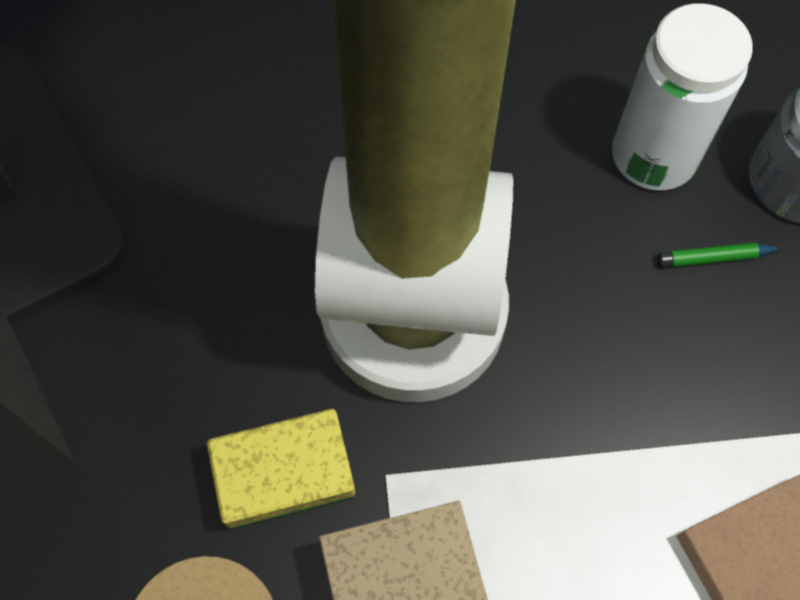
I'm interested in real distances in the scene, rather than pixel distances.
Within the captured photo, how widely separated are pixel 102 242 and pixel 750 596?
1.622ft

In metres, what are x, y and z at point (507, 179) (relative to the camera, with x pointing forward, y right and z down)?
(0.584, 0.062, -0.070)

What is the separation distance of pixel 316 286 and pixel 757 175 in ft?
1.173

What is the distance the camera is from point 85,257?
0.722 metres

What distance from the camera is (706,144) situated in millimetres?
703

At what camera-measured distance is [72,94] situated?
2.586ft

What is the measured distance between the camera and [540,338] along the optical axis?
0.708 meters

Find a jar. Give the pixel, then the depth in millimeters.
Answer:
(681, 95), 643 millimeters

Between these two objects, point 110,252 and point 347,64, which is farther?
point 110,252

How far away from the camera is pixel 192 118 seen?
2.557 feet

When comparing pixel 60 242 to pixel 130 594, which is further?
pixel 60 242

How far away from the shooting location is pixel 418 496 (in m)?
0.662

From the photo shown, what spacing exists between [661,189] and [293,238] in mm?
274

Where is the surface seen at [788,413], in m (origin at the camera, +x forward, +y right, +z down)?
(0.687, 0.264, 0.077)

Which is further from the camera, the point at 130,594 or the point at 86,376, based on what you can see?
the point at 86,376

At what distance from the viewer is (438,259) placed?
21.65 inches

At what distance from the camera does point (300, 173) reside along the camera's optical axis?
760 mm

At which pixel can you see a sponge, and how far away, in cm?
(280, 469), 64.5 cm

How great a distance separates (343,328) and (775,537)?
30.4 centimetres
